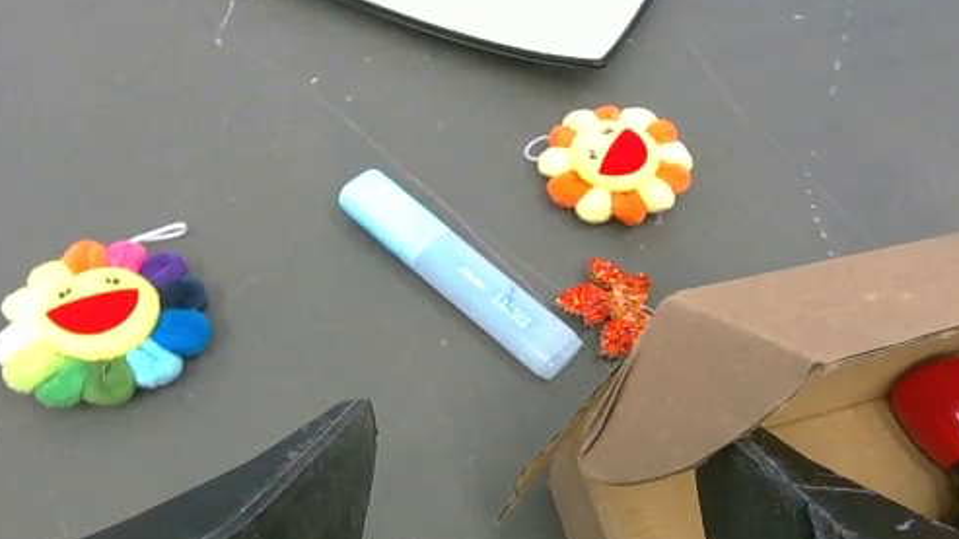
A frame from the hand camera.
To crop this photo so the light blue marker at x=374, y=201 stays in but the sunflower toy at x=107, y=320 is cut off, which side should I trim from, right or left?
Left

Is 'go right' good advice for getting the gripper to the sunflower toy at x=107, y=320, judging by the camera view?
No

